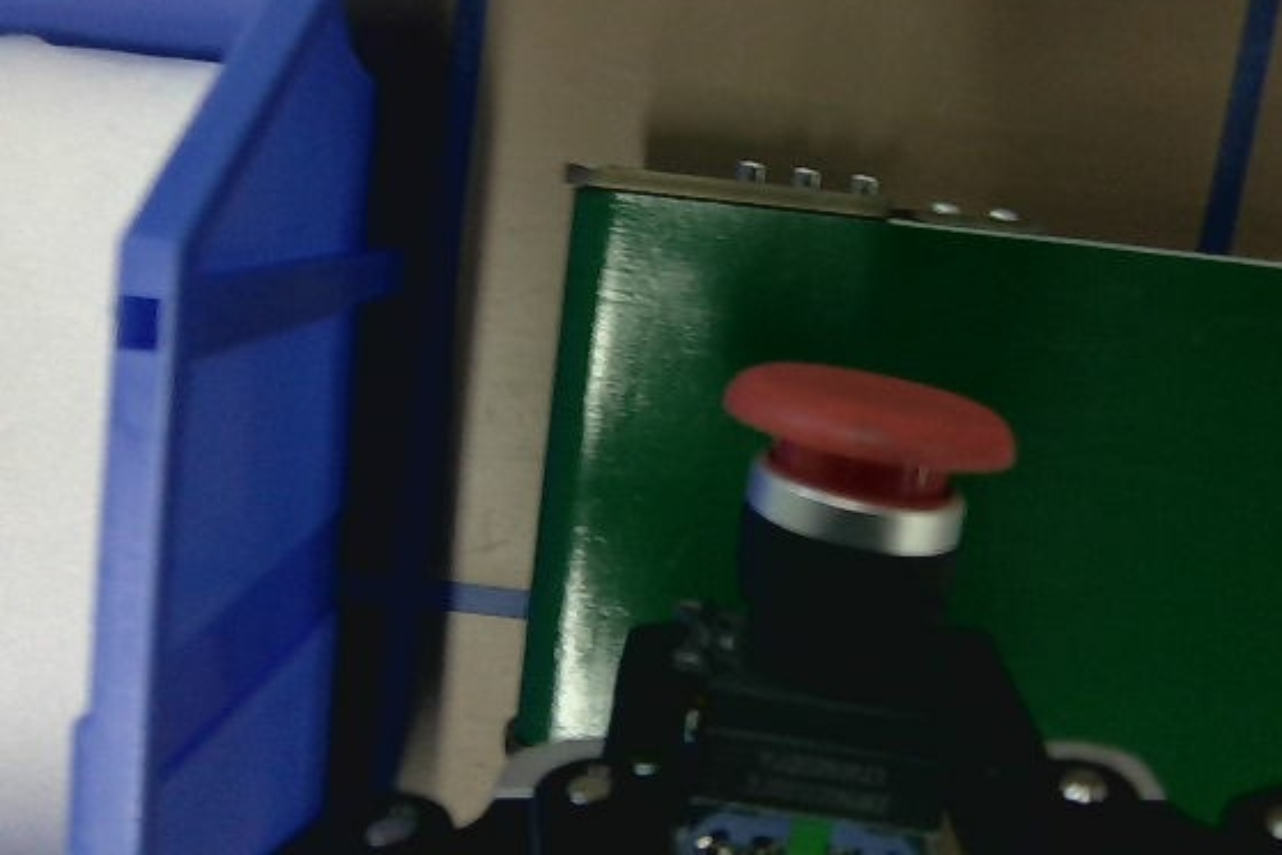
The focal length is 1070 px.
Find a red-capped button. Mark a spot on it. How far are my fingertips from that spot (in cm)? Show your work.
Where the fingertips would meet: at (823, 690), depth: about 16.0 cm
Red-capped button: at (865, 435), depth: about 14.5 cm
Forward = object depth - fingertip depth = 14.5 - 16.0 = -1.5 cm
Right of the fingertips: about 0.4 cm
Down from the fingertips: about -4.0 cm
Total distance = sqrt(forward^2 + right^2 + down^2) = sqrt((-1.5)^2 + 0.4^2 + (-4.0)^2) = 4.3 cm
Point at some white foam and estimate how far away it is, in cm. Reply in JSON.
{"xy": [95, 120], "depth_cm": 30.0}
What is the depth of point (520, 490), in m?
0.344
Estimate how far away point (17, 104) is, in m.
0.299
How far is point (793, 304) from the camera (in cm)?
26.8
